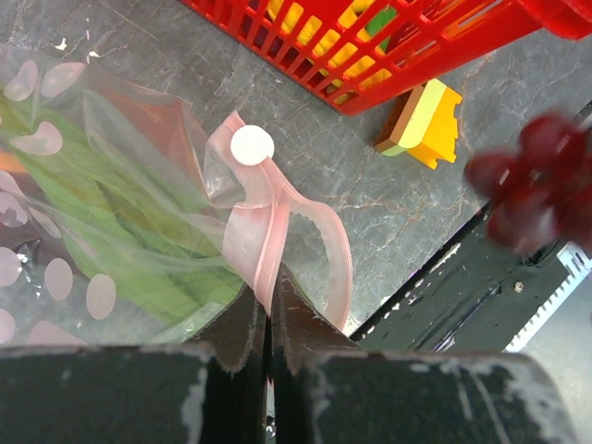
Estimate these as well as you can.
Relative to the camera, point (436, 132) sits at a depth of fifteen inches.
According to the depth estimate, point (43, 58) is twelve inches from the camera.
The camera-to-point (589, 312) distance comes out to eighteen inches.
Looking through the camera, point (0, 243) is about eleven inches away.
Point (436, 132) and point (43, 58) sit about fourteen inches from each other.
